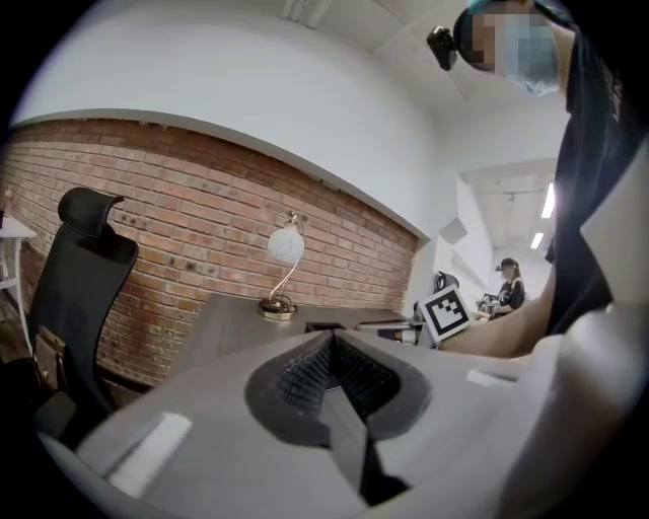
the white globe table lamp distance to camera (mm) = 491
